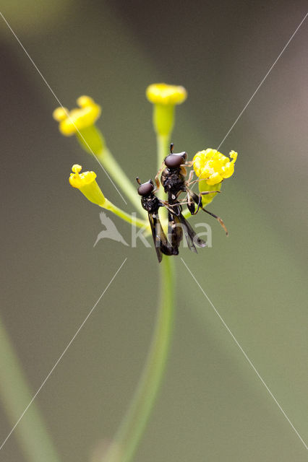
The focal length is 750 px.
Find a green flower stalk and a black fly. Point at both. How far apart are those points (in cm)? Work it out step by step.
Green flower stalk: at (95, 142), depth ≈ 5.5 cm
Black fly: at (174, 206), depth ≈ 5.3 cm
Offset across the image ≈ 0.8 cm
Depth offset = 5.5 - 5.3 = 0.2 cm
Total distance = sqrt(offset across the image^2 + depth offset^2) = sqrt(0.8^2 + 0.2^2) = 0.8 cm
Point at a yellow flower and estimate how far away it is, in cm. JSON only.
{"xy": [165, 105], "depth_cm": 5.5}
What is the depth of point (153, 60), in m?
0.066
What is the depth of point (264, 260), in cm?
6.6
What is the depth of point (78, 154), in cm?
6.3
